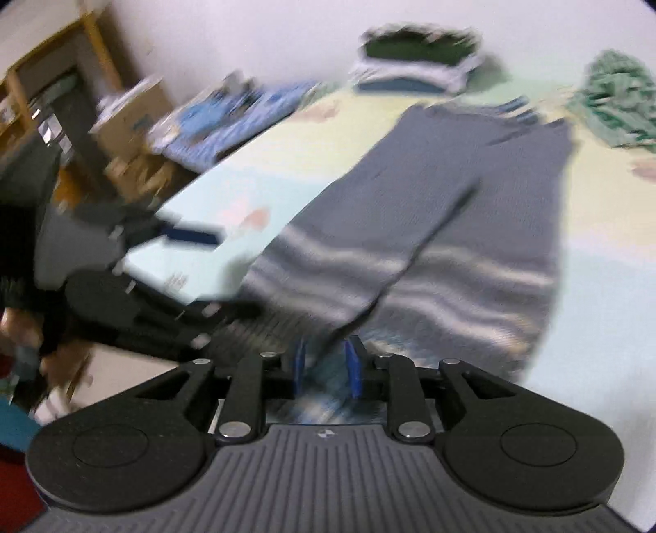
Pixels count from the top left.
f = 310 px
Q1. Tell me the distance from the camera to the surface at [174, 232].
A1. About 22.9 centimeters.

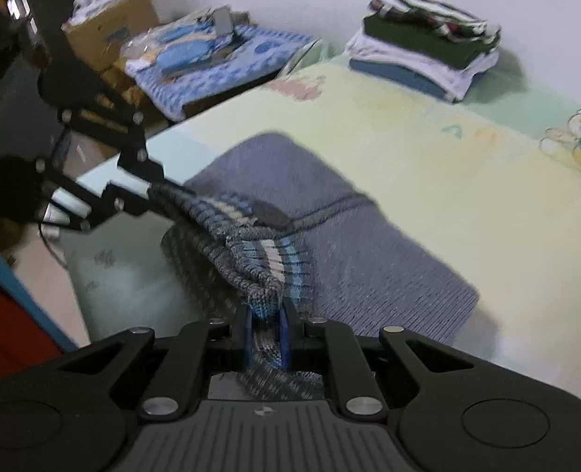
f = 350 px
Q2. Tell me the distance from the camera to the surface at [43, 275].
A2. About 140.9 centimeters.

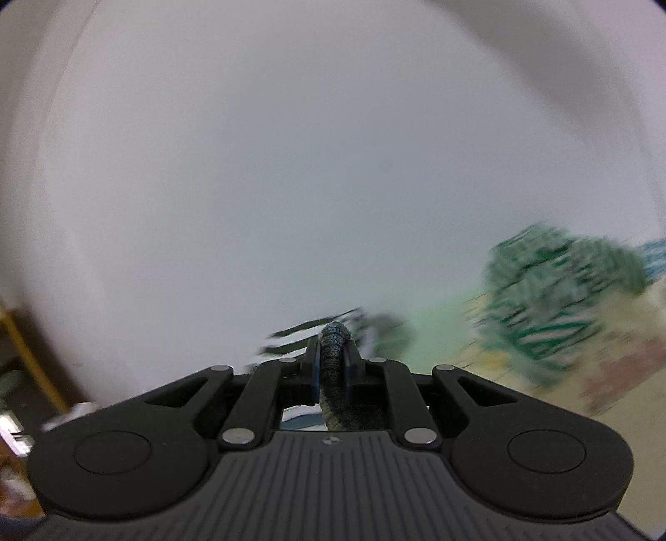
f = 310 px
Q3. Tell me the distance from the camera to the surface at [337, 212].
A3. About 59.4 centimeters.

